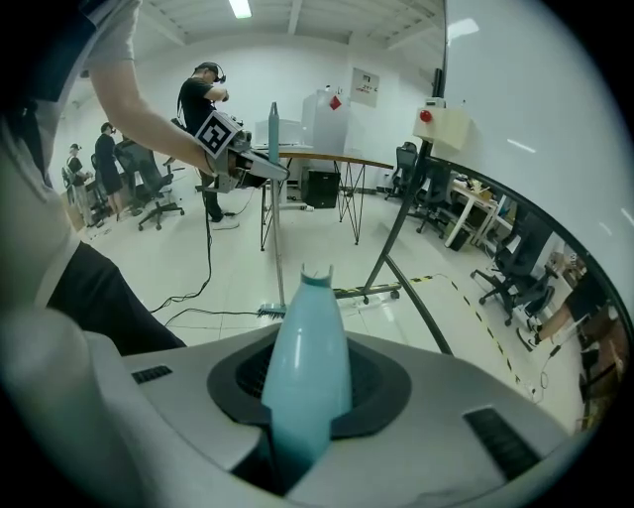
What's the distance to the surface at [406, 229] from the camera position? About 176.7 cm from the camera.
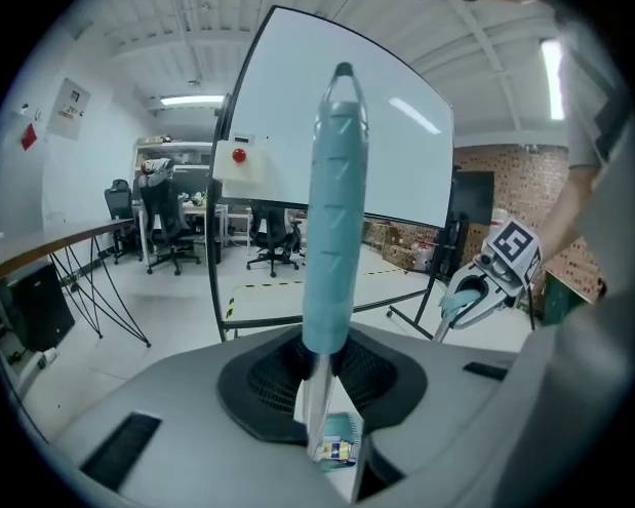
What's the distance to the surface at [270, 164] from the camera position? About 40.1 cm from the camera.
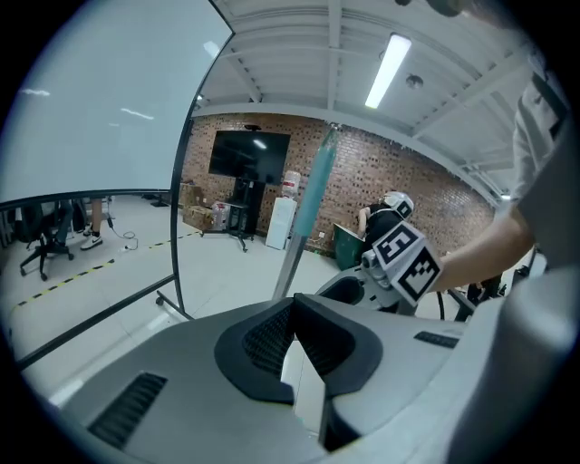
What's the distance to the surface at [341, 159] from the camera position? About 218.9 cm from the camera.
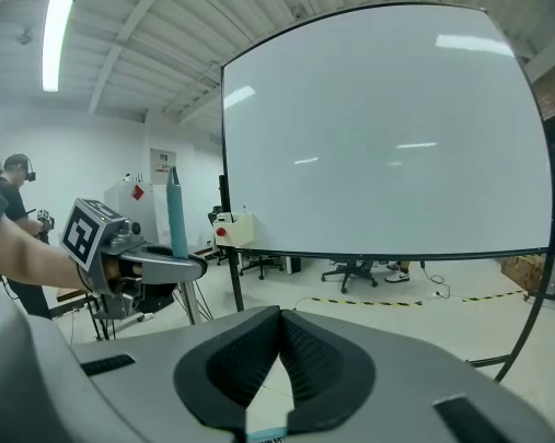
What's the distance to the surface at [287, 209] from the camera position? About 54.2 cm from the camera.
